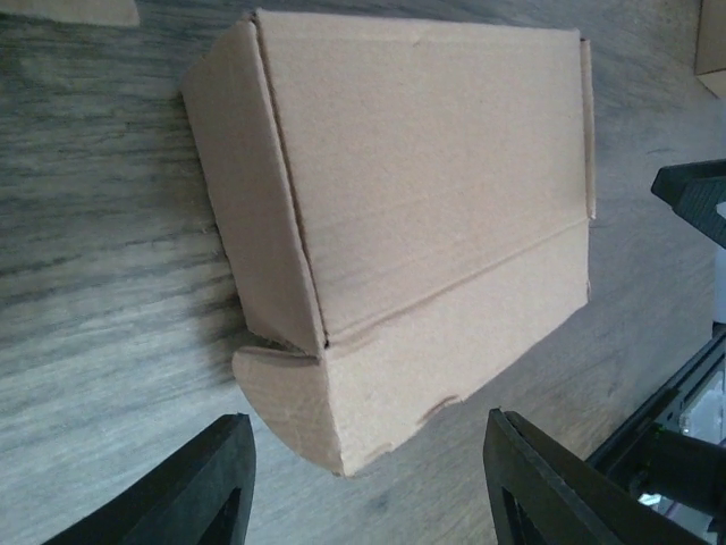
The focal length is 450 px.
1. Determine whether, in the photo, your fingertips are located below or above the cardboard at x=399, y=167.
Below
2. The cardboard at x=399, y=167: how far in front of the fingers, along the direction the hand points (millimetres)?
73
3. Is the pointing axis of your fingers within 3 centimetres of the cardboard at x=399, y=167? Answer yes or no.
No
